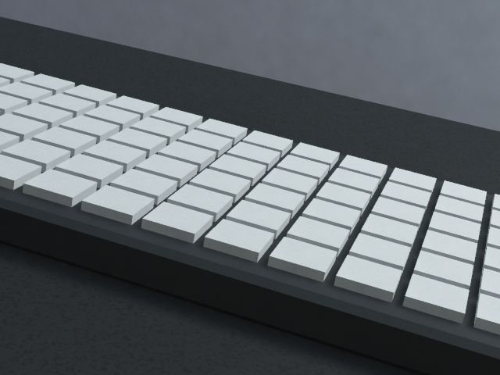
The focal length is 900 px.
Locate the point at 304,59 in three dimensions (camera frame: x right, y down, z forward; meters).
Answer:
(0.159, -0.374, 2.645)

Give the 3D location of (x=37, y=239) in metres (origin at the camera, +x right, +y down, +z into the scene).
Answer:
(-0.060, 0.015, 0.257)

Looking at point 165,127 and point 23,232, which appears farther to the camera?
point 165,127

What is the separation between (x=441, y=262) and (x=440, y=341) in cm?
4.0

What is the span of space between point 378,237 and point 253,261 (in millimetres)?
48

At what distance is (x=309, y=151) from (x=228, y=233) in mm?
97

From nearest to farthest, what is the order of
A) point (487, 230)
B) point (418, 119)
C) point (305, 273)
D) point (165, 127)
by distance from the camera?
1. point (305, 273)
2. point (487, 230)
3. point (165, 127)
4. point (418, 119)

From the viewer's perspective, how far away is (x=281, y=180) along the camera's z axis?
308 millimetres

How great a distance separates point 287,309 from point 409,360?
3.4 centimetres

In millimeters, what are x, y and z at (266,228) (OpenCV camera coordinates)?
(5, 12, 266)

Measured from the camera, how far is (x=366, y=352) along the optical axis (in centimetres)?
23.7

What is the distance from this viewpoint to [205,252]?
0.249m

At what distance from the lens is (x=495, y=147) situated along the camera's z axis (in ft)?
1.535

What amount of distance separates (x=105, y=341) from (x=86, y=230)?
0.040 m

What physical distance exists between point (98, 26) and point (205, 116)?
2.705m

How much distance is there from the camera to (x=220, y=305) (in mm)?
245

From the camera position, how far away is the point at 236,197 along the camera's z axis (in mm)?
288

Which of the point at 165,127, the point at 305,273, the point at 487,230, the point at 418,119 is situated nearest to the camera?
the point at 305,273

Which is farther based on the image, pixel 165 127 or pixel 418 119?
pixel 418 119

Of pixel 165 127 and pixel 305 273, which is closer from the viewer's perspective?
pixel 305 273

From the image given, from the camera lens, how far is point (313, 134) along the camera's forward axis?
0.428 meters

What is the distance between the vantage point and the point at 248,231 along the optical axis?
10.27 inches

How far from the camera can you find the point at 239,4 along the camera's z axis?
107.29 inches
